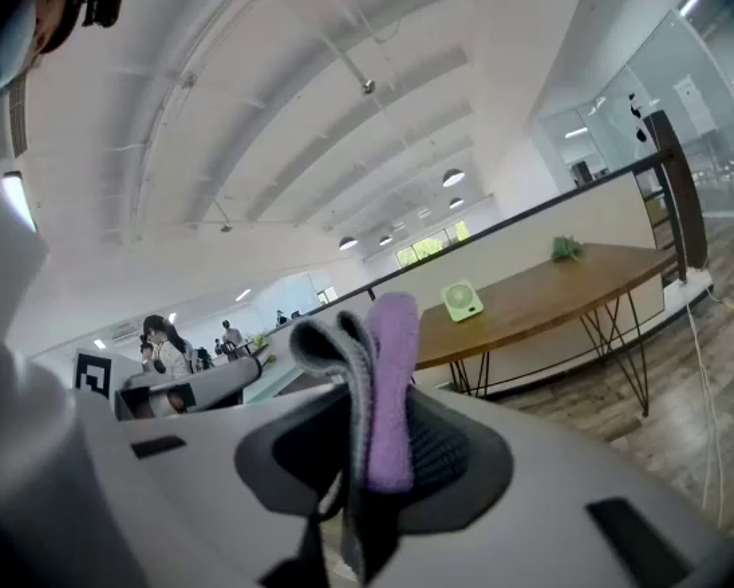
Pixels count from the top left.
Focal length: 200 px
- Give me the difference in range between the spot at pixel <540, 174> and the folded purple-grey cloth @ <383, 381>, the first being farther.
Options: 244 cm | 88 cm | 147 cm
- 244 cm
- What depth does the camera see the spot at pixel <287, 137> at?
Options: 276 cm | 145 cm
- 276 cm
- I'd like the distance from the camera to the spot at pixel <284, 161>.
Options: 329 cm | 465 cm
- 329 cm
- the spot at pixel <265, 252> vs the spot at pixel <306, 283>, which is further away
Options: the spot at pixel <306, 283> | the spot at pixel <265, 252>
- the spot at pixel <306, 283>
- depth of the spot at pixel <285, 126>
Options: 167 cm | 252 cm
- 252 cm
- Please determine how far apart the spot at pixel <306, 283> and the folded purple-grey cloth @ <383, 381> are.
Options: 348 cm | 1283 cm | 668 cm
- 668 cm
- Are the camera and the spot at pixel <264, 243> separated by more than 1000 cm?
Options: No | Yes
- No
